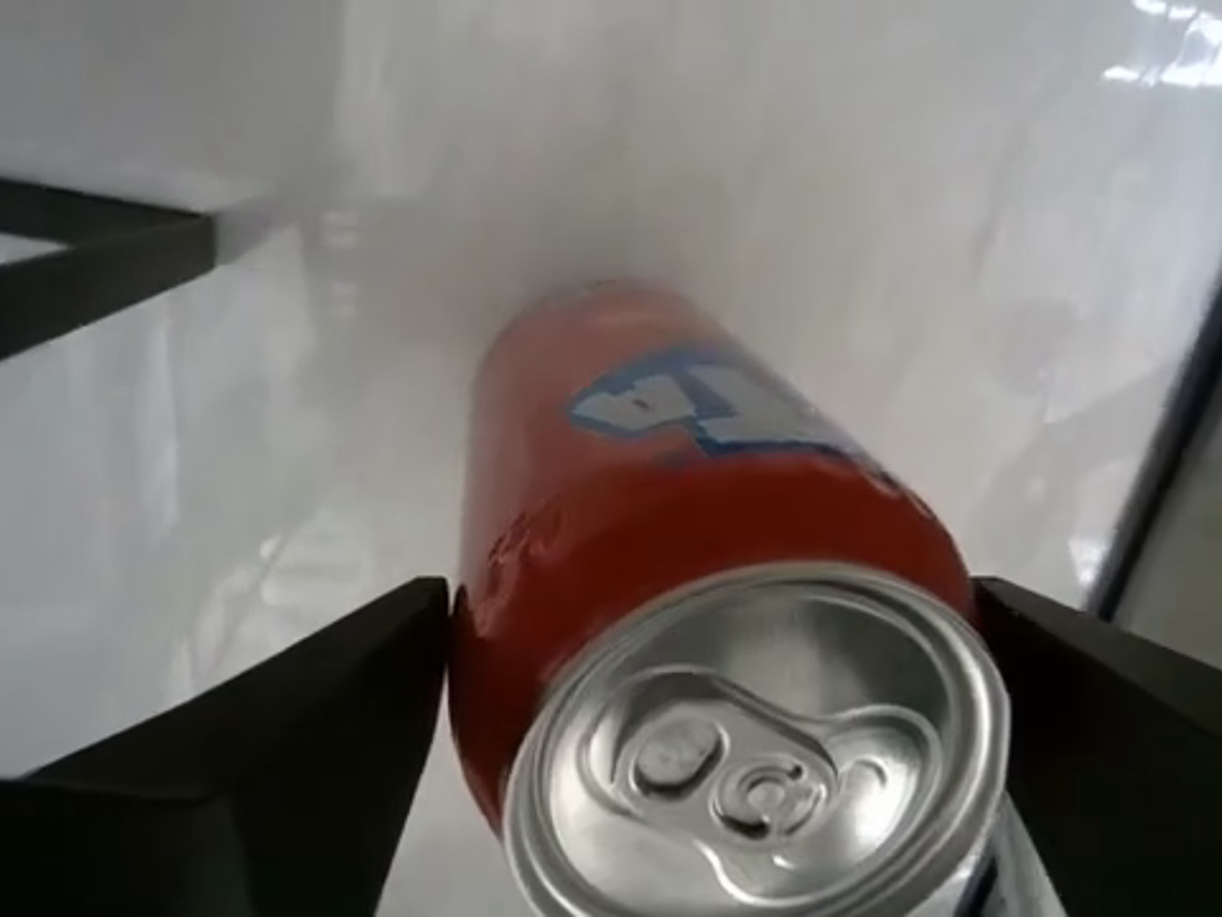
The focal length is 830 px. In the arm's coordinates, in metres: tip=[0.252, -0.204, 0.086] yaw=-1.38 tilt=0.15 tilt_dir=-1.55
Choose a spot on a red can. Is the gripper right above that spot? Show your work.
Red can: at (688, 513)
Going straight down, the gripper lands at: (694, 611)
Offset right in the picture ~ -0.006 m
Offset up in the picture ~ 0.025 m
Picture right, in the arm's axes = (cos(yaw), sin(yaw)) = (cos(-1.38), sin(-1.38)) = (0.190, -0.982)
Picture up, in the arm's axes = (-sin(yaw), cos(yaw)) = (0.982, 0.190)
Move = offset right * picture right + offset up * picture up = -0.006 * (0.190, -0.982) + 0.025 * (0.982, 0.190) = (0.023, 0.011) m
Goal = tip + move = (0.252, -0.204) + (0.023, 0.011) = (0.275, -0.193) m
Length of the move = sqrt(0.023**2 + 0.011**2) = 0.025 m
Lined up (within 0.02 m)? 0.025 >= 0.02, so no
